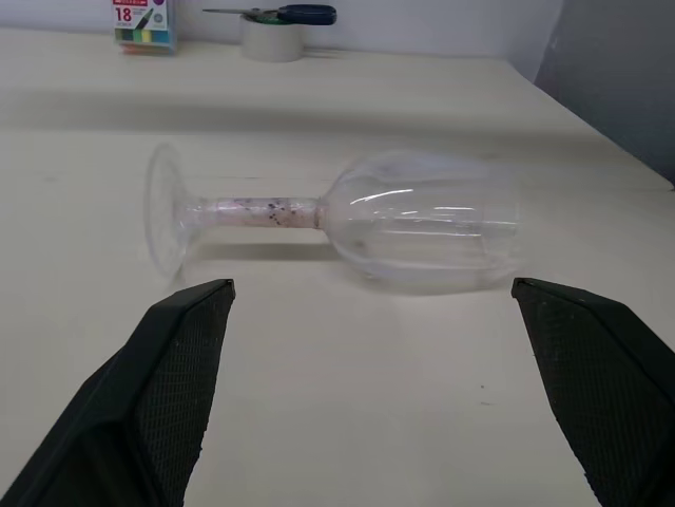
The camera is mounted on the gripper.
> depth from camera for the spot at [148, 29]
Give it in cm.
49.4 cm.
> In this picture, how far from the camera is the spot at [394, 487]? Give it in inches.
5.6 in.
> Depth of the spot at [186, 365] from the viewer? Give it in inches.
2.9 in.
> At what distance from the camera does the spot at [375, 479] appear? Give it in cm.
14.4 cm.
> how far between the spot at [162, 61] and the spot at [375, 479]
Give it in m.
0.525 m.
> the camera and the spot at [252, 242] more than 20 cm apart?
Yes.
